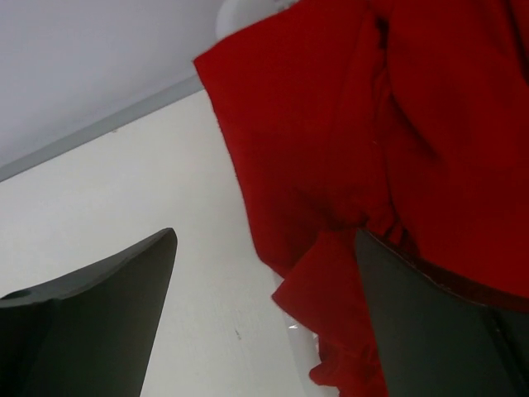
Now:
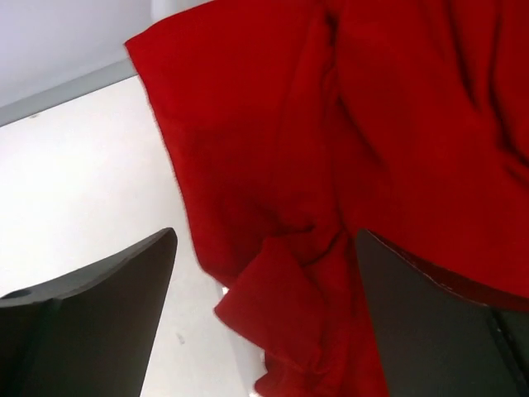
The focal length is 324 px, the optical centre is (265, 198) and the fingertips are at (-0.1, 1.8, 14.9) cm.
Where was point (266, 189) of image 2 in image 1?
[320, 185]
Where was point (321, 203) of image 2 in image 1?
[375, 196]
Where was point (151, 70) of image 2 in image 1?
[216, 84]
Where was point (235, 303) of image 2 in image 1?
[290, 292]
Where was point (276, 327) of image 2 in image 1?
[330, 314]
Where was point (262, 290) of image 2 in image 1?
[316, 280]
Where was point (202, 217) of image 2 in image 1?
[260, 214]
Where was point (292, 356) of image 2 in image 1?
[345, 342]
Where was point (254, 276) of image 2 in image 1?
[307, 267]
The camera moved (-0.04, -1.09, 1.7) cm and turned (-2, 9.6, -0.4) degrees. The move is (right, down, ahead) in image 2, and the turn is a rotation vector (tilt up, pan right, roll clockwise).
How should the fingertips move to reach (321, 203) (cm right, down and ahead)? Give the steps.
In image 1: (375, 196)
Lens distortion: small, but there's too little parallax to triangulate reliably
Depth ≈ 21.4 cm
Right of the camera = (x - centre x) * depth / focal length = (321 - 265) * 21.4 / 324 = 3.7 cm
Down from the camera = (y - centre y) * depth / focal length = (203 - 198) * 21.4 / 324 = 0.3 cm
Offset = (right, down, depth) - fingertips = (3.7, 0.3, 21.4) - (-0.1, 1.8, 14.9) = (3.8, -1.5, 6.5) cm
Is that point where the fingertips would close? no
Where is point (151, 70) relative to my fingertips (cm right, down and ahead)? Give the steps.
In image 1: (216, 84)
Lens distortion: small
Corrected for the turn = (216, 84) rotated by (2, -9.6, 0.4) degrees = (158, 66)
Disparity in x = 158 - 151 = 7 px, too small to triangulate
Depth ≈ 23.9 cm
Right of the camera = (x - centre x) * depth / focal length = (151 - 265) * 23.9 / 324 = -8.4 cm
Down from the camera = (y - centre y) * depth / focal length = (70 - 198) * 23.9 / 324 = -9.4 cm
Offset = (right, down, depth) - fingertips = (-8.4, -9.4, 23.9) - (-0.1, 1.8, 14.9) = (-8.3, -11.2, 9.0) cm
Is that point where the fingertips would close? no
